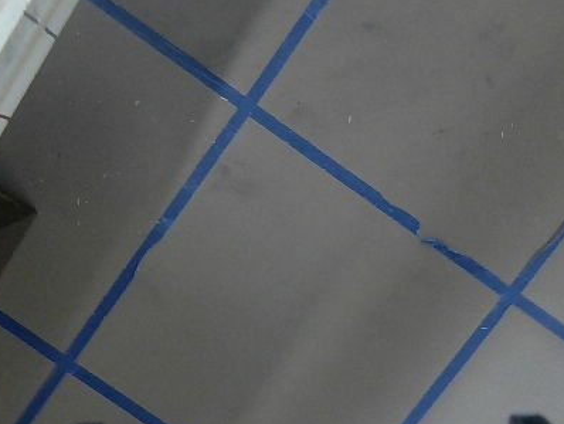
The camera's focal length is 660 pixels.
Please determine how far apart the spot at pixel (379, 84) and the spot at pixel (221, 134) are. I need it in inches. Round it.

5

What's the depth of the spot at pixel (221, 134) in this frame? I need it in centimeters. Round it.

47

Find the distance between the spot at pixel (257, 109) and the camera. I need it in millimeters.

472

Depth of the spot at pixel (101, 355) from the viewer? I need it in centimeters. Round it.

50

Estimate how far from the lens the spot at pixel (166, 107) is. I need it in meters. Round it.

0.47

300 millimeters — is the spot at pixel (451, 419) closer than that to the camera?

no

